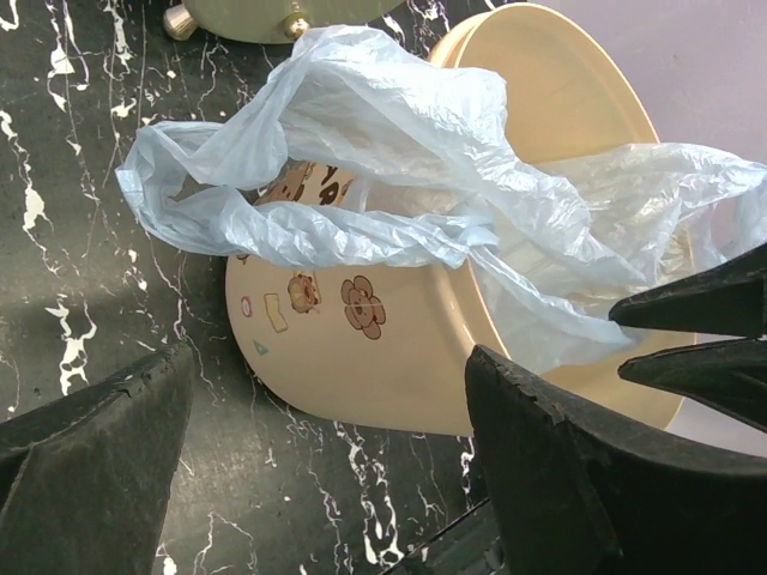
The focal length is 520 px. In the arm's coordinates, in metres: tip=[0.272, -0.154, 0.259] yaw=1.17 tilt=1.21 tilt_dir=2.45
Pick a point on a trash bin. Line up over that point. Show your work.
Trash bin: pixel (357, 336)
Spot straight below the gripper: (105, 387)
Error right in the image ≈ 0.077 m
Error up in the image ≈ 0.022 m
Image right, in the arm's axes = (cos(yaw), sin(yaw)) = (cos(1.17), sin(1.17)) = (0.390, 0.921)
Image up, in the arm's axes = (-sin(yaw), cos(yaw)) = (-0.921, 0.390)
Move = error right × image right + error up × image up = 0.077 × (0.390, 0.921) + 0.022 × (-0.921, 0.390) = (0.010, 0.079) m
New position = tip + move = (0.272, -0.154) + (0.010, 0.079) = (0.282, -0.075) m
Distance to move = √(0.010² + 0.079²) = 0.080 m
Lined up before the move (within 0.02 m)? 0.080 ≥ 0.02, so no
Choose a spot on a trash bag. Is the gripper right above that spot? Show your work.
Trash bag: pixel (579, 230)
Spot straight below the gripper: (105, 387)
Error right in the image ≈ 0.099 m
Error up in the image ≈ 0.052 m
Image right, in the arm's axes = (cos(yaw), sin(yaw)) = (cos(1.17), sin(1.17)) = (0.390, 0.921)
Image up, in the arm's axes = (-sin(yaw), cos(yaw)) = (-0.921, 0.390)
Move = error right × image right + error up × image up = 0.099 × (0.390, 0.921) + 0.052 × (-0.921, 0.390) = (-0.009, 0.111) m
New position = tip + move = (0.272, -0.154) + (-0.009, 0.111) = (0.263, -0.043) m
Distance to move = √((-0.009)² + 0.111²) = 0.111 m
Lined up (within 0.02 m)? 0.111 ≥ 0.02, so no
